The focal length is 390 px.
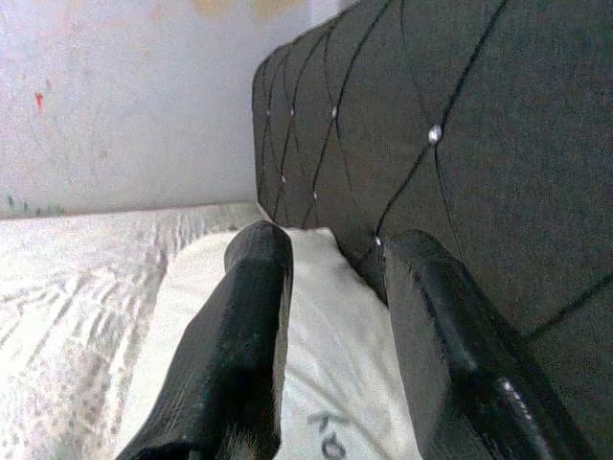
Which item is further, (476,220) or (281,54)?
(281,54)

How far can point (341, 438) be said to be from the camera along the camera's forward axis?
28.5 cm

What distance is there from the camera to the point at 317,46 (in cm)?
76.1

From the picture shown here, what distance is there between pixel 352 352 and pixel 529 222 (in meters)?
0.184

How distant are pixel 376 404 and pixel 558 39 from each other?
302 millimetres

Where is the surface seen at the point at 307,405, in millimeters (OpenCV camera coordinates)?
(0, 141, 305)

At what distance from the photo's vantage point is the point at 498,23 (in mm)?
331

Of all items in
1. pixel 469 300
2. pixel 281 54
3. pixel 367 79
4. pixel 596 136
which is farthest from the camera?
pixel 281 54

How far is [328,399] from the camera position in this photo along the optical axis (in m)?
0.309

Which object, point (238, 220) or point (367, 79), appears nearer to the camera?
point (367, 79)

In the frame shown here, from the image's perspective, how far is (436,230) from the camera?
1.430ft

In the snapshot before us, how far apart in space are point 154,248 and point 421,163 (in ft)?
2.624

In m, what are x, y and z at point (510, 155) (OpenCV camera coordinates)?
(0.171, -0.059, 0.331)

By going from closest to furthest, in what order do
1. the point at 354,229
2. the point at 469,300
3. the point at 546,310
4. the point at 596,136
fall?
1. the point at 469,300
2. the point at 596,136
3. the point at 546,310
4. the point at 354,229

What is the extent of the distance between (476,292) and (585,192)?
0.258 meters

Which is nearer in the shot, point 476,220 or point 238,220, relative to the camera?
point 476,220

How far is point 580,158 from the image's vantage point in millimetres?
272

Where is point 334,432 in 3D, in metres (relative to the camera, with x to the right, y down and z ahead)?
(0.020, 0.153, 0.288)

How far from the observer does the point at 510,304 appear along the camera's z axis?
1.120 ft

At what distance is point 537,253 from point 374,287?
0.311 m

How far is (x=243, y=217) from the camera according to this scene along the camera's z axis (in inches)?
50.79

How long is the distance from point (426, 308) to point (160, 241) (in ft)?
3.620

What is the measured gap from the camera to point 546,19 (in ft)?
0.952
